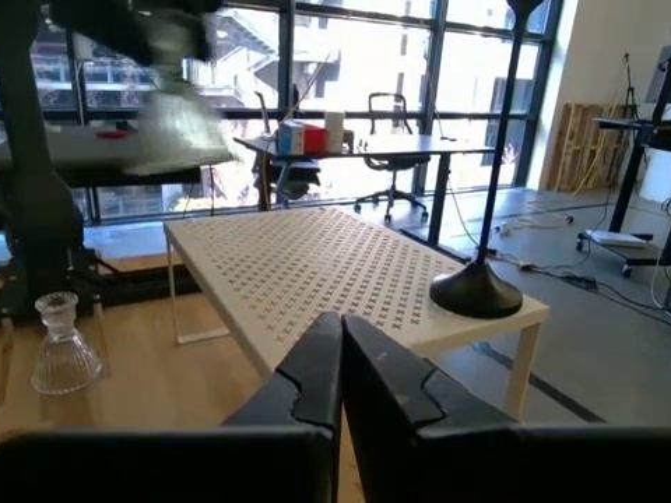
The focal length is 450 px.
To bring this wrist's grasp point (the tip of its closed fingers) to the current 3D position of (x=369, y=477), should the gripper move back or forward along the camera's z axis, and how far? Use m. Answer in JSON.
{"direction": "back", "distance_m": 0.030}

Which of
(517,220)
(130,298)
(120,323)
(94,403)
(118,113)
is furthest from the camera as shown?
(517,220)

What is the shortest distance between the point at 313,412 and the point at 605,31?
5.759 m

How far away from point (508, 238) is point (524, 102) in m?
1.962

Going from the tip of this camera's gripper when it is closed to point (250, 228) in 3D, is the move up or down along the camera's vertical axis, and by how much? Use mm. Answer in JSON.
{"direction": "up", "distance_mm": 44}

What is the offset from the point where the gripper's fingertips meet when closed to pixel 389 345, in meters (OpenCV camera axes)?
(0.007, -0.001, -0.024)

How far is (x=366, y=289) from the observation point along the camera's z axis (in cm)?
36.7

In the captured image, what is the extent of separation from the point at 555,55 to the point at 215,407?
5.278m

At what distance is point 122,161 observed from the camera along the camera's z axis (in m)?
0.893

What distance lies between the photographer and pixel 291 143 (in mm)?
2306

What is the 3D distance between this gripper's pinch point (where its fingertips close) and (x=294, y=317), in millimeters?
209

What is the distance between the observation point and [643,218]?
3.910m

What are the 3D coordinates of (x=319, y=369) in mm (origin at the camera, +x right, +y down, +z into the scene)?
(-3, 19, 74)

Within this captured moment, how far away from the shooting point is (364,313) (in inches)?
12.89

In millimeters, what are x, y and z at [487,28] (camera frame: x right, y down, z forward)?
(1376, -2036, 4217)

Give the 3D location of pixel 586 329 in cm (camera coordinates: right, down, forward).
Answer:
(128.6, 40.0, 241.3)

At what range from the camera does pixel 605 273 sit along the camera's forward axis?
312.3 cm

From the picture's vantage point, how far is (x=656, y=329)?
2469mm

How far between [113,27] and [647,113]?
11.915 feet

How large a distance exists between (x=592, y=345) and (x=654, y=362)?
252mm

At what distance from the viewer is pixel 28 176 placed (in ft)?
1.727

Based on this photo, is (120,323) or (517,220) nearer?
(120,323)

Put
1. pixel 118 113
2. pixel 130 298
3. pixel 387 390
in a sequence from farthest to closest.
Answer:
1. pixel 118 113
2. pixel 130 298
3. pixel 387 390

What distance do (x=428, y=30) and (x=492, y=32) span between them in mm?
761

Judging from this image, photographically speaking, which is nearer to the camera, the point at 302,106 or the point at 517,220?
the point at 302,106

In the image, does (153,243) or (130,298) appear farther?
(153,243)

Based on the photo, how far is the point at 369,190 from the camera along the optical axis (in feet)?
13.688
